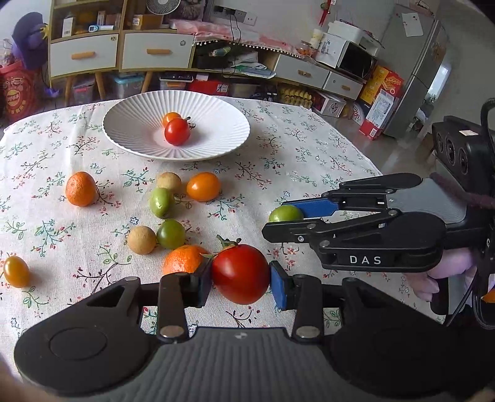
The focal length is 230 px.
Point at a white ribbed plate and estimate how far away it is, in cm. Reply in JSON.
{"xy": [133, 126], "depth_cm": 28.9}
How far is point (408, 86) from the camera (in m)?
1.47
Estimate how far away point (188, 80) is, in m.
1.10
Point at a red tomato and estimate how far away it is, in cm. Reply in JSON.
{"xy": [178, 130], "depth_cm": 28.5}
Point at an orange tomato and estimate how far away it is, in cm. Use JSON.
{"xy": [203, 186], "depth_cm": 24.3}
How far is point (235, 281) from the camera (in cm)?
12.8
